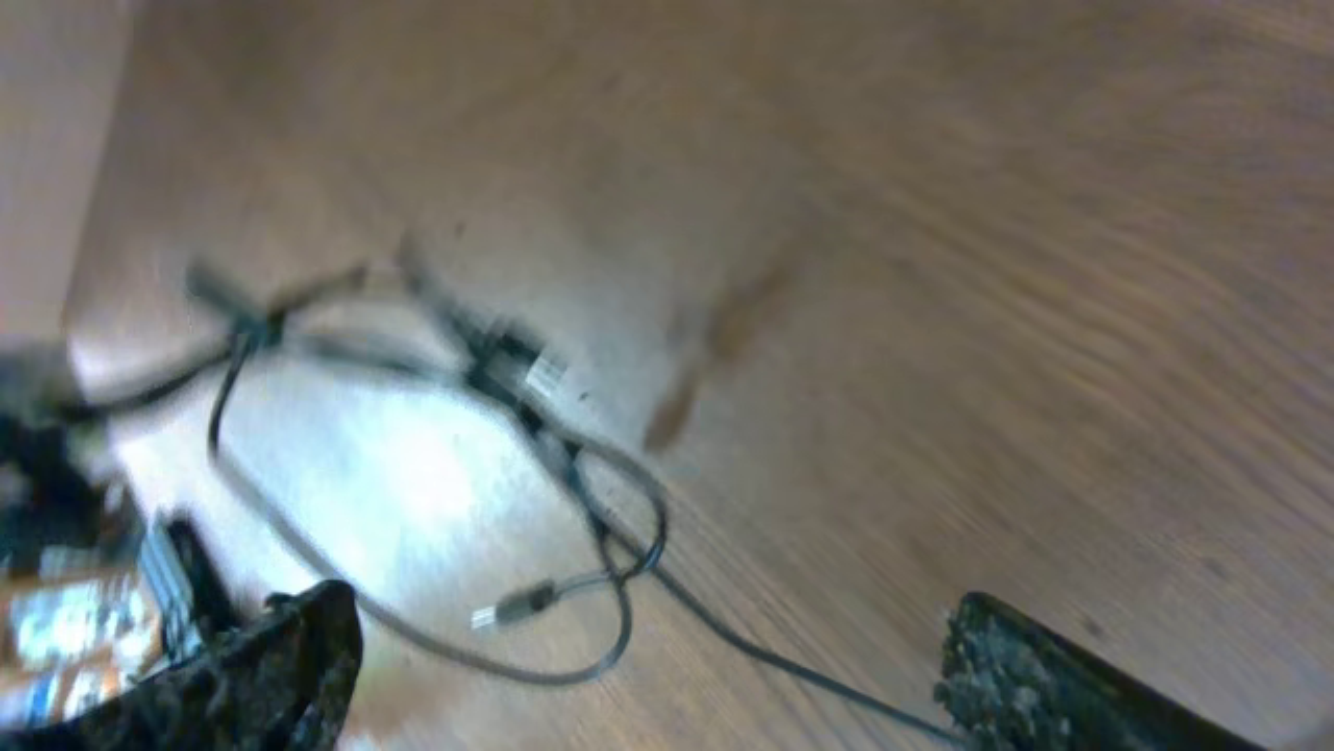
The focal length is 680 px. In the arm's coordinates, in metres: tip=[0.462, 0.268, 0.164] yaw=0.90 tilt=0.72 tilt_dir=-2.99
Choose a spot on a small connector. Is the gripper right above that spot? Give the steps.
Small connector: at (530, 601)
Where the gripper would land: (924, 490)
Error right in the picture ≈ -0.193 m
Error up in the picture ≈ -0.072 m
Picture right, in the arm's axes = (cos(yaw), sin(yaw)) = (cos(0.90), sin(0.90)) = (0.622, 0.783)
Picture up, in the arm's axes = (-sin(yaw), cos(yaw)) = (-0.783, 0.622)
Move = error right × picture right + error up × picture up = -0.193 × (0.622, 0.783) + (-0.072) × (-0.783, 0.622) = (-0.064, -0.196) m
New position = tip + move = (0.462, 0.268) + (-0.064, -0.196) = (0.398, 0.072) m
Length of the move = √((-0.064)² + (-0.196)²) = 0.206 m
Lined up (within 0.02 m)? 0.206 ≥ 0.02, so no
